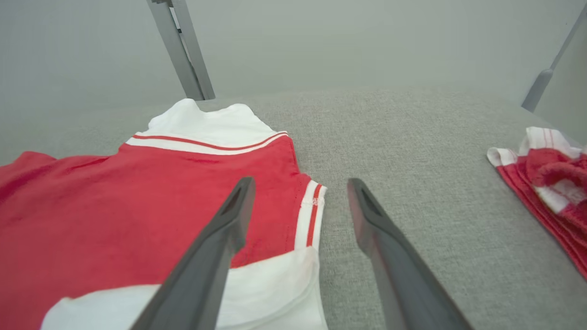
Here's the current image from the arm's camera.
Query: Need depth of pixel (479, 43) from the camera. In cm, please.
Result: 58.6 cm
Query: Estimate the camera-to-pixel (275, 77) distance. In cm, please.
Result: 61.2 cm
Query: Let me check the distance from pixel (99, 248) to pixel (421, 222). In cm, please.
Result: 21.8 cm
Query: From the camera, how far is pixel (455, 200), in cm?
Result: 17.2 cm
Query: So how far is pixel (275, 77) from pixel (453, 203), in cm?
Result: 53.5 cm
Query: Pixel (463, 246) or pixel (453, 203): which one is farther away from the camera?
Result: pixel (453, 203)
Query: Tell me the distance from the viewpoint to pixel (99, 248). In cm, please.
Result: 15.3 cm
